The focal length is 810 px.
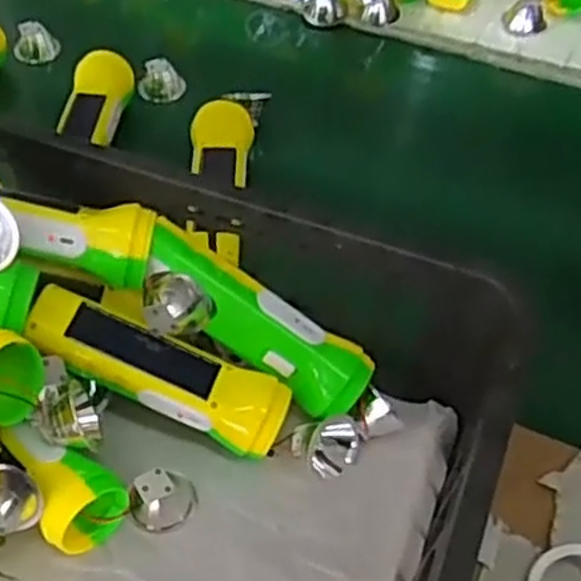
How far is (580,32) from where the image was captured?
782 millimetres

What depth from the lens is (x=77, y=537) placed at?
18.02 inches

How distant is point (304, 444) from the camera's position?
19.29 inches

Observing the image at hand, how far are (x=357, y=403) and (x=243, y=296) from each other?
9.7 centimetres

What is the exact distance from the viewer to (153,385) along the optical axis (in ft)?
1.549

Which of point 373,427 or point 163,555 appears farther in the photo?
point 373,427

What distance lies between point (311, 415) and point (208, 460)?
0.070 metres

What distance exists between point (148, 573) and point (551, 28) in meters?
0.611

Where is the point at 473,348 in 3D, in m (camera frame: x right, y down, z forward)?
(0.105, 0.035, 0.479)

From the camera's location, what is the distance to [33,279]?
46.2 centimetres

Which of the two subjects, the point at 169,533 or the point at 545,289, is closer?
the point at 169,533

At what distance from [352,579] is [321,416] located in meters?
0.101

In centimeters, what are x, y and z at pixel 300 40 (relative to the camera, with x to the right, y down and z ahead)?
(0.8, -24.0, 84.0)

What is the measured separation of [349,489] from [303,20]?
0.499 meters

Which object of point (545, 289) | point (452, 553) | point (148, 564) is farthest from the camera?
point (545, 289)

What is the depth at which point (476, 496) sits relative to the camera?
1.183 ft

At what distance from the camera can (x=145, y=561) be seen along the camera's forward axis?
45.6cm

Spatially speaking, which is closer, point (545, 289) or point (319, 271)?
point (319, 271)

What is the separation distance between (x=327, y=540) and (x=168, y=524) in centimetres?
9.6

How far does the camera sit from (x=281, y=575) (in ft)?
1.494

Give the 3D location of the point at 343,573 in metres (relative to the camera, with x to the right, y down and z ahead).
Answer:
(0.031, 0.162, 0.453)

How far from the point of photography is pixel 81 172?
1.638 ft

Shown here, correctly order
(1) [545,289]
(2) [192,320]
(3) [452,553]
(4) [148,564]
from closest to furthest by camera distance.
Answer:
(3) [452,553] → (4) [148,564] → (2) [192,320] → (1) [545,289]
